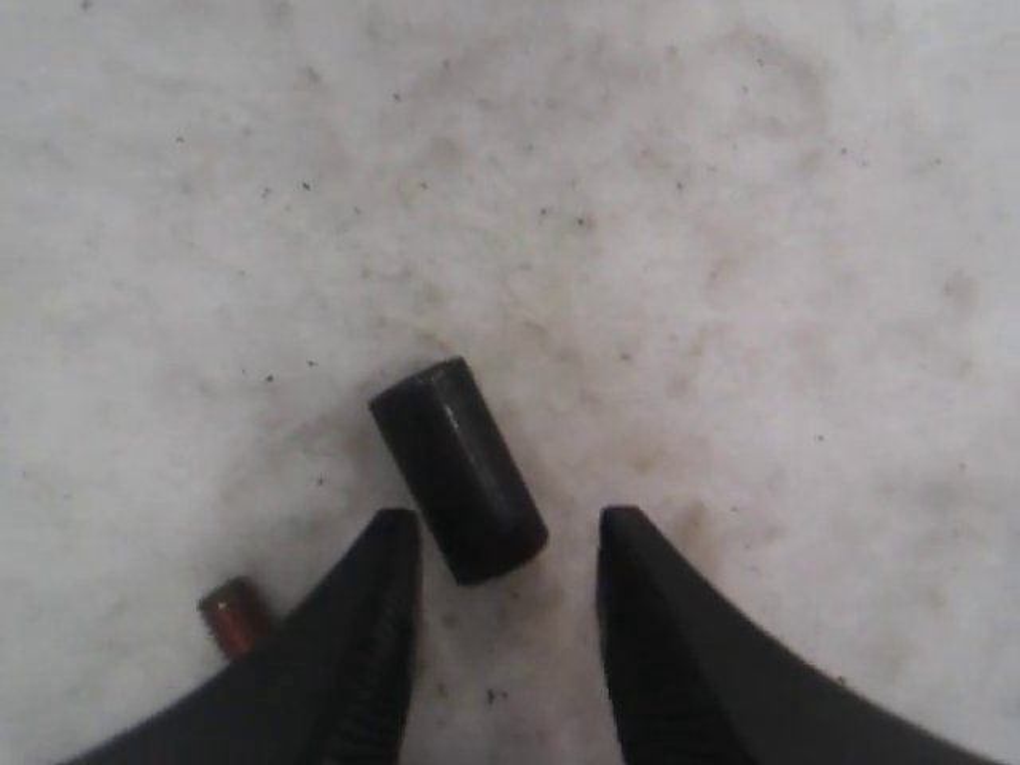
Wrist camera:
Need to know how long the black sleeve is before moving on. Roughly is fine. ~3 centimeters.
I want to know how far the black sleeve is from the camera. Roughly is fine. ~12 centimeters.
